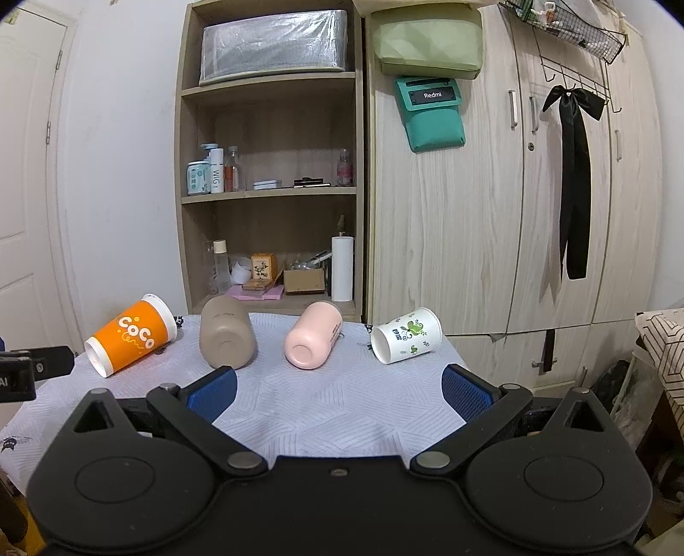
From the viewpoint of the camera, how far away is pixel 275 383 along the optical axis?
38.0 cm

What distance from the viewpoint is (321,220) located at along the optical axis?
104.1 cm

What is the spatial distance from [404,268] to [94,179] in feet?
4.301

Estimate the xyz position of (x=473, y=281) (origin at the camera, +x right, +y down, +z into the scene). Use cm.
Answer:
(33.7, -3.5, 75.3)

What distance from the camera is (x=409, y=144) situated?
0.650 m

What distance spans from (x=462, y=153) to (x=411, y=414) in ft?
1.977

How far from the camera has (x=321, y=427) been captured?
0.306 m

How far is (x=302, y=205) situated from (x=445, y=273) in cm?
53.1

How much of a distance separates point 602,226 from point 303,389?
0.964m

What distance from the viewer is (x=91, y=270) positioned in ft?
3.700

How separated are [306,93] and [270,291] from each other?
0.598 m

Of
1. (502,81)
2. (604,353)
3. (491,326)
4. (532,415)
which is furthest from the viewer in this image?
(604,353)

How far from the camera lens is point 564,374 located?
0.870 m

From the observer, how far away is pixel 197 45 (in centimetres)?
62.5

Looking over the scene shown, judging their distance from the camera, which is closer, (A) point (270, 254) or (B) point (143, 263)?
(A) point (270, 254)

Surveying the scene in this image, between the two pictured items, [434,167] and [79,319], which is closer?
[434,167]

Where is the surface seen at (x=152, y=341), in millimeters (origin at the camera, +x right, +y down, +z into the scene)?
(-276, 68, 410)

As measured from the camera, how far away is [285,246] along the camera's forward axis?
1069 millimetres

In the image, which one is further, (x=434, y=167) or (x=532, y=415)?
(x=434, y=167)

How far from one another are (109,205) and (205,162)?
2.238 feet

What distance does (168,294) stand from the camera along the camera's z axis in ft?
3.874

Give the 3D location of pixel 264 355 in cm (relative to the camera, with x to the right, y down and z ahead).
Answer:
(-10.7, 8.6, 44.2)

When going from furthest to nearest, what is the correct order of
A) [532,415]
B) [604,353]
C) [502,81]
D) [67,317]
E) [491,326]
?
[67,317] > [604,353] > [491,326] > [502,81] > [532,415]
